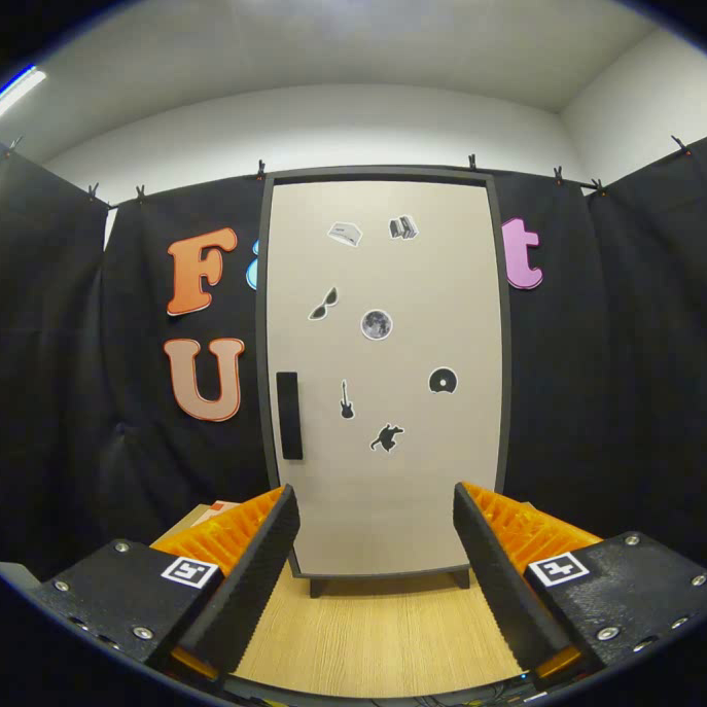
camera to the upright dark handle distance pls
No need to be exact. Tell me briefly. Its depth is about 0.47 metres.
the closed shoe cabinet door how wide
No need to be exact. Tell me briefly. About 0.37 metres across.
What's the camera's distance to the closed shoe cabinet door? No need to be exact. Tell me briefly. Estimated at 0.48 metres.
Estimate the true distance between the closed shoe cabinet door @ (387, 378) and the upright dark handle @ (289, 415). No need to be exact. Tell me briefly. roughly 0.15 metres
